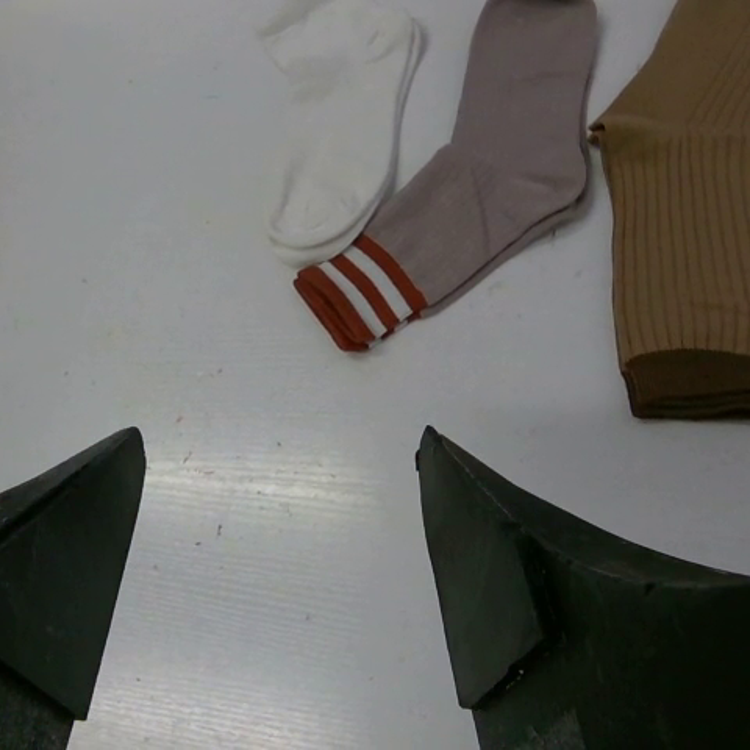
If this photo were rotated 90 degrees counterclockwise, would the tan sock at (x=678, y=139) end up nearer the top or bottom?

top

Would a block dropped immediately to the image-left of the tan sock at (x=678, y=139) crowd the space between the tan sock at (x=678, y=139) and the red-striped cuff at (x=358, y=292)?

yes

